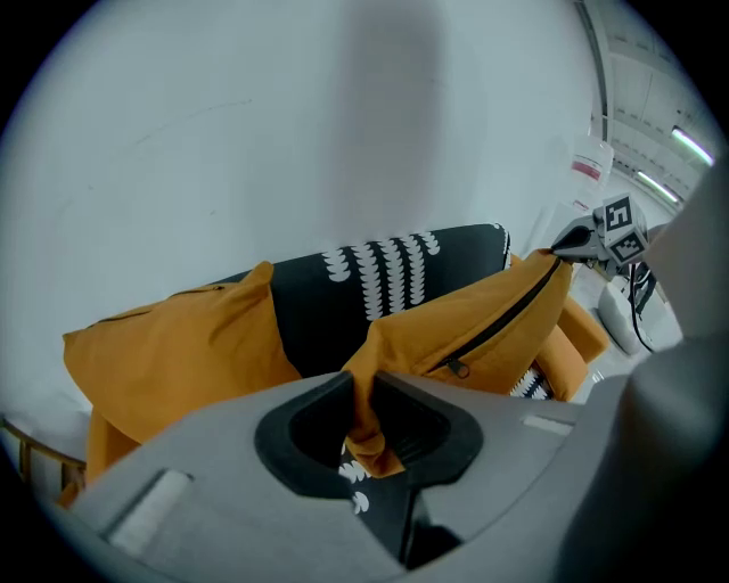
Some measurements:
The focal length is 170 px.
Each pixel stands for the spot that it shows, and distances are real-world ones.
Question: From point (476, 271), how far is point (369, 210)?
Answer: about 45.1 cm

Question: Compute the norm of the vector from point (213, 220) to point (293, 322).
Answer: about 25.0 cm

Question: Of point (442, 279) and point (220, 370), is the latter farther from the camera? (Y/N)
Answer: N

Question: What is the direct line distance between point (220, 370) and point (320, 148)?
Answer: about 36.3 cm

Question: farther from camera: point (293, 322) or point (320, 148)?
Answer: point (293, 322)

Question: Could you figure out which of point (213, 220) and point (369, 210) is farther away?
Answer: point (369, 210)

Question: What's the depth to point (476, 271)?
Answer: about 54.8 cm

